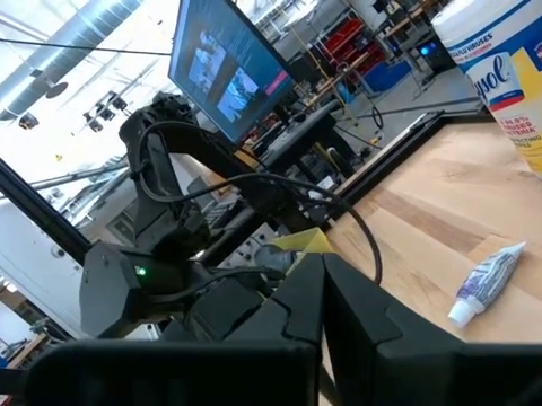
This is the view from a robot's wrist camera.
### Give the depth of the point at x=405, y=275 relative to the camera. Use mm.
438 mm

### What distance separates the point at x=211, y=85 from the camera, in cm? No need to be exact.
134 cm

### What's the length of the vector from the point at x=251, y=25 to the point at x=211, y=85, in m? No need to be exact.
0.35 m

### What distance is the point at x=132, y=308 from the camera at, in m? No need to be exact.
0.29 m

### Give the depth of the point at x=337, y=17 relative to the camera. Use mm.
5225 mm

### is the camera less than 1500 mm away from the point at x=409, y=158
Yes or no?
yes

